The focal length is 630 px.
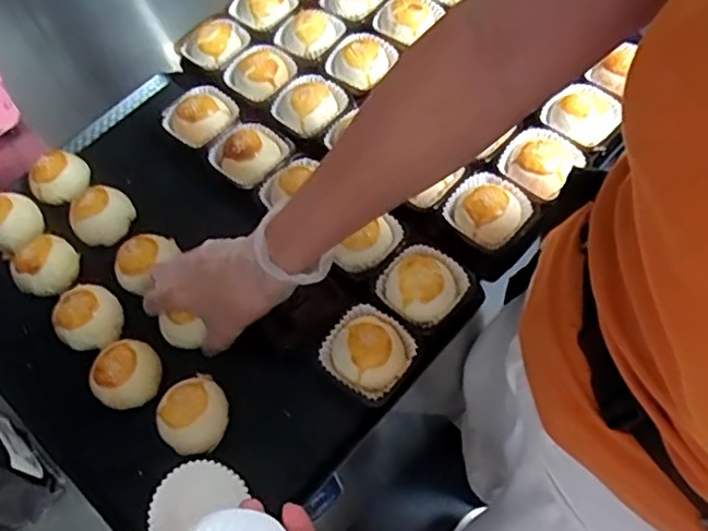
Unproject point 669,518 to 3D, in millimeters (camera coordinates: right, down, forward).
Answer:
(171, 138, 345)

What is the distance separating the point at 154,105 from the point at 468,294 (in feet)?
1.382

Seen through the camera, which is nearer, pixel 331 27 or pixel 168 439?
pixel 168 439

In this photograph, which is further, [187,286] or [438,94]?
[187,286]

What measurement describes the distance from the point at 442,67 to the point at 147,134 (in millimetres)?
425

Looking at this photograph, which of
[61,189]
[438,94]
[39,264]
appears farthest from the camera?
[61,189]

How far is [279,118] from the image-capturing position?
0.663 m

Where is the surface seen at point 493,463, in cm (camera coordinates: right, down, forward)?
(24.7, 35.1, 112.1)

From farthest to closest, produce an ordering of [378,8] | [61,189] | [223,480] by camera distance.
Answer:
[378,8] → [61,189] → [223,480]

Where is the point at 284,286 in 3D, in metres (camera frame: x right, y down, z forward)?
(-0.052, 0.016, 0.477)

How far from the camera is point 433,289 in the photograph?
20.61 inches

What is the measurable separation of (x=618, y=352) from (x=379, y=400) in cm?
22.4

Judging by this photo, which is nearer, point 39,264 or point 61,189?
point 39,264

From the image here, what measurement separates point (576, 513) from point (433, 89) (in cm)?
29.1

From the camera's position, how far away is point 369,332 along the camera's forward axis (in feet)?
1.692

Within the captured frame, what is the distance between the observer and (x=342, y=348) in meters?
0.519

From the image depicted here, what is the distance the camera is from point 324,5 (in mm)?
741

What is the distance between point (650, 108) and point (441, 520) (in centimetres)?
117.9

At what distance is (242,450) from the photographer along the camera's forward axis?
0.512 m

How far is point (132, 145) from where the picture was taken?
0.682 m

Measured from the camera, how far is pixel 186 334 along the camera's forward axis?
545 millimetres

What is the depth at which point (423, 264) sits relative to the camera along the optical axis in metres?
0.537
